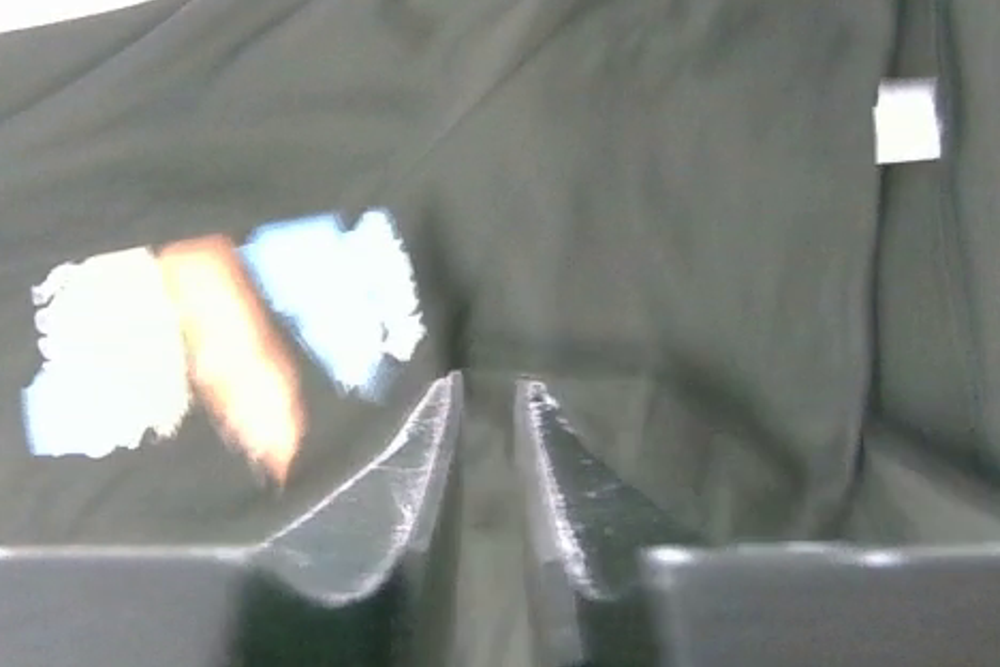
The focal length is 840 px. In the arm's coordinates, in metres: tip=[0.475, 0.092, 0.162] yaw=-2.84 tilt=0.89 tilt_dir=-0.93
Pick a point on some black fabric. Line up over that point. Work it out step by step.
Black fabric: pixel (597, 69)
Where the gripper would land: (661, 325)
Offset right in the image ≈ -0.023 m
Offset up in the image ≈ 0.091 m
Image right, in the arm's axes = (cos(yaw), sin(yaw)) = (cos(-2.84), sin(-2.84)) = (-0.955, -0.297)
Image up, in the arm's axes = (-sin(yaw), cos(yaw)) = (0.297, -0.955)
Move = offset right × image right + offset up × image up = -0.023 × (-0.955, -0.297) + 0.091 × (0.297, -0.955) = (0.049, -0.080) m
Goal = tip + move = (0.475, 0.092) + (0.049, -0.080) = (0.524, 0.012) m
Distance to move = √(0.049² + (-0.080)²) = 0.094 m
Lined up before moving (within 0.02 m)? 0.094 ≥ 0.02, so no
